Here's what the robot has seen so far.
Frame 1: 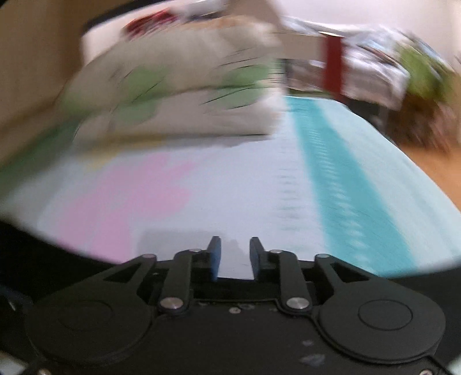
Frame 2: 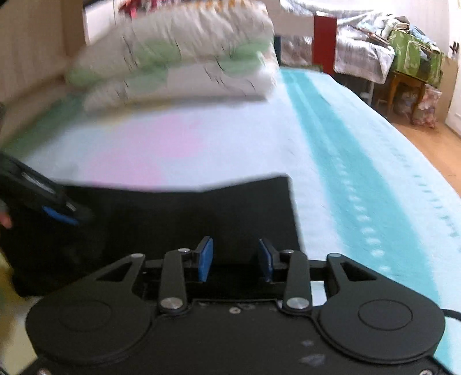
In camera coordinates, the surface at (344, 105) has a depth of 51cm.
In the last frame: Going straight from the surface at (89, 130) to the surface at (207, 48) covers 39cm.
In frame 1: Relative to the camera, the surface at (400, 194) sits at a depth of 25cm.
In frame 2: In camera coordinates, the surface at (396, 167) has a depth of 30cm.
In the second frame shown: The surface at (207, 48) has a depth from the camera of 45cm.
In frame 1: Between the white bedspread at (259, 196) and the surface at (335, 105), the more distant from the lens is the surface at (335, 105).
